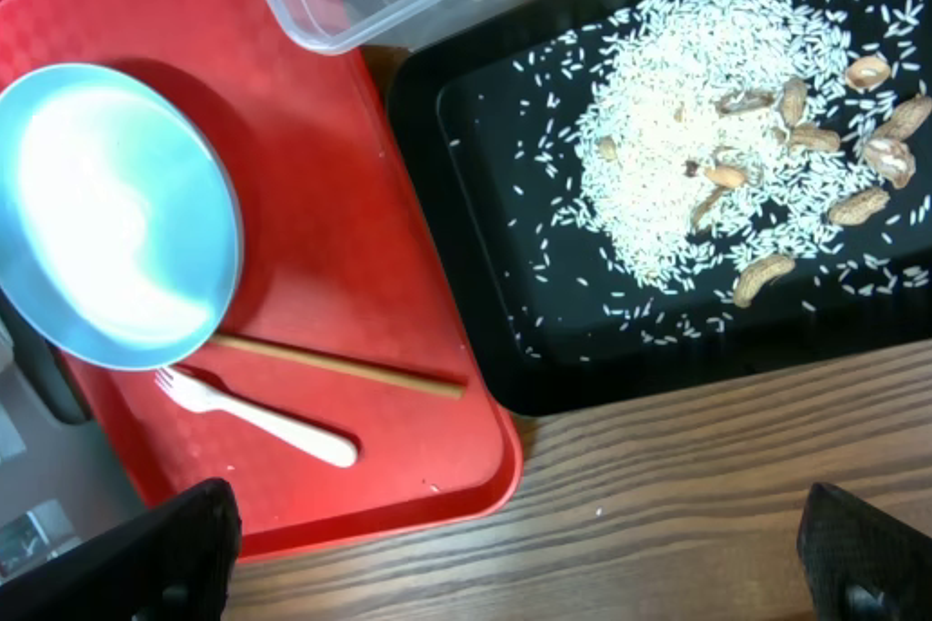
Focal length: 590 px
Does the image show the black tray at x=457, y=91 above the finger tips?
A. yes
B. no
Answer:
A. yes
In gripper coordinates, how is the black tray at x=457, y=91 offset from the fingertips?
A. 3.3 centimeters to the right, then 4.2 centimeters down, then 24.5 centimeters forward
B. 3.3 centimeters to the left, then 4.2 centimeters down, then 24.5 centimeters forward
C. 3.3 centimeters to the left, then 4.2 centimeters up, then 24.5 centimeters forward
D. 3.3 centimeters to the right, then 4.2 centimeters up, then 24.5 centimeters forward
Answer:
C. 3.3 centimeters to the left, then 4.2 centimeters up, then 24.5 centimeters forward
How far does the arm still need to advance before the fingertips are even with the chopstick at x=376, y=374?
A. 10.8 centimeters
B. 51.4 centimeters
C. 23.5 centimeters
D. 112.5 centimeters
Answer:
C. 23.5 centimeters
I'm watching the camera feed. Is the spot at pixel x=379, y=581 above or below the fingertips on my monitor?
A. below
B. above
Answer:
A. below
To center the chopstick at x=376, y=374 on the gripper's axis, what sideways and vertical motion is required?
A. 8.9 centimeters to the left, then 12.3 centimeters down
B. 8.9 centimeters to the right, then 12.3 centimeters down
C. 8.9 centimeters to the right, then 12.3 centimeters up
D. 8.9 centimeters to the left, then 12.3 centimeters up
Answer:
A. 8.9 centimeters to the left, then 12.3 centimeters down
